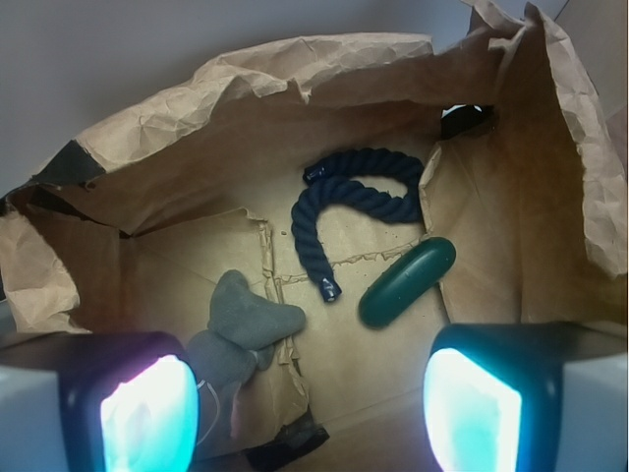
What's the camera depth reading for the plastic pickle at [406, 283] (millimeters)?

192 millimetres

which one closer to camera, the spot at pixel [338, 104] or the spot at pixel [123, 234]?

the spot at pixel [338, 104]

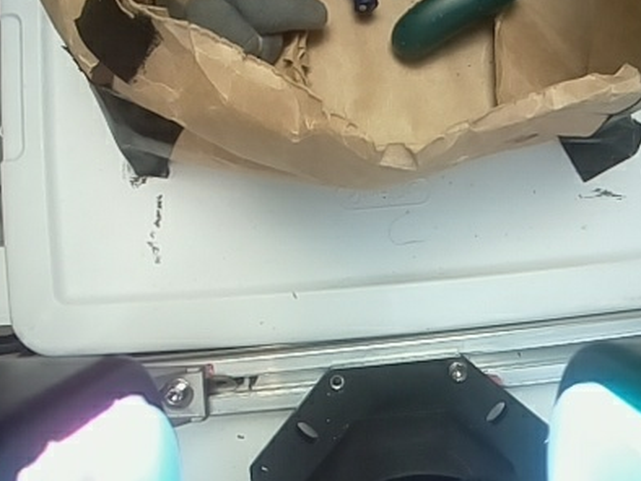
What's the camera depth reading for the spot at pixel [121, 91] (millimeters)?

184 millimetres

